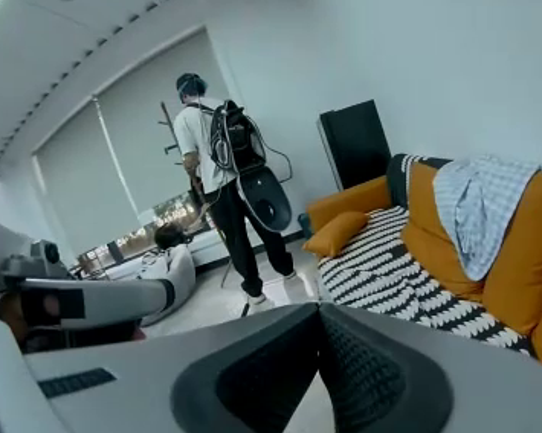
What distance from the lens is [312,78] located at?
6.140 feet

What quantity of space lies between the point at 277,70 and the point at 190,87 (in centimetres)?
83.2

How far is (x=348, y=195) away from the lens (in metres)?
1.313

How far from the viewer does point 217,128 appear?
1520 millimetres

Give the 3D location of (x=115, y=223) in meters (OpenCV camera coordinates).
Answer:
(-2.063, 0.122, 2.920)

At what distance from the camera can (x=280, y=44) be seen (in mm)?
1829

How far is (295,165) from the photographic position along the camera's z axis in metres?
2.125

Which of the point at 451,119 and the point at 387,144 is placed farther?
the point at 387,144

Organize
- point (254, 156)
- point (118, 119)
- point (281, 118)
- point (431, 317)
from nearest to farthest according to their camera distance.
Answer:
point (431, 317)
point (254, 156)
point (281, 118)
point (118, 119)

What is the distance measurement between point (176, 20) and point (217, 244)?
2387 millimetres

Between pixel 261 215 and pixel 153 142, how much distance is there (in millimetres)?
1746

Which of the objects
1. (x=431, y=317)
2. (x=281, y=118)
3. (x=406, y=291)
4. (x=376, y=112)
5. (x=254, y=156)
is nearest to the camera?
(x=431, y=317)

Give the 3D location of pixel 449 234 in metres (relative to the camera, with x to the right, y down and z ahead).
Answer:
(0.463, 0.057, 0.496)

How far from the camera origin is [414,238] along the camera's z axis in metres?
0.737

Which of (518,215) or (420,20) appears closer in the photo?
(518,215)

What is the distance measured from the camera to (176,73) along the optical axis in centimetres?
220.2

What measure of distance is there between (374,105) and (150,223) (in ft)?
9.052

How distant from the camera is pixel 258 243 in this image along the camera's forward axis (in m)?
2.403

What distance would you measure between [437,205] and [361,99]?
4.214ft

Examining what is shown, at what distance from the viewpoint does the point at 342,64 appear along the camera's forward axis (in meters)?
1.558

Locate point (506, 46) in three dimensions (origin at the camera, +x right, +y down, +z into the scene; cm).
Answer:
(51.3, -38.4, 26.9)

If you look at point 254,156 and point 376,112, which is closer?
point 376,112

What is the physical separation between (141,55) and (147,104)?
20.92 inches
